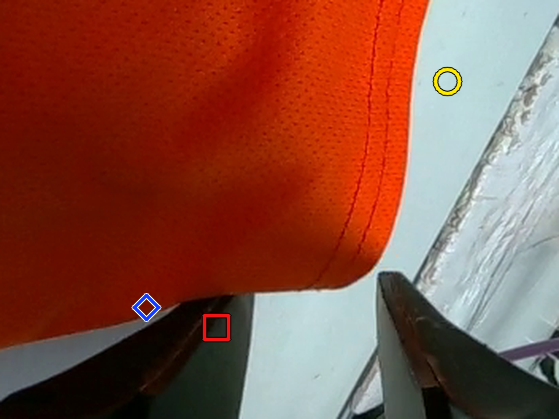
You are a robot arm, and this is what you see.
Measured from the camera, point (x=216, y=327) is 11.1 centimeters away.
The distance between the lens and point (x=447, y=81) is 18.1 centimeters.
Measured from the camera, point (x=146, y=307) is 11.6 centimeters away.
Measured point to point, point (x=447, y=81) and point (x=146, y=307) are 11.3 centimeters apart.
